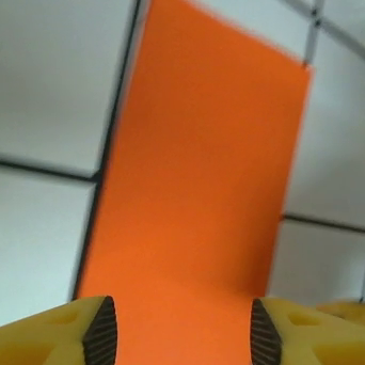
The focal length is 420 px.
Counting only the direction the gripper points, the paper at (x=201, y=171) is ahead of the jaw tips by 0.083 m.
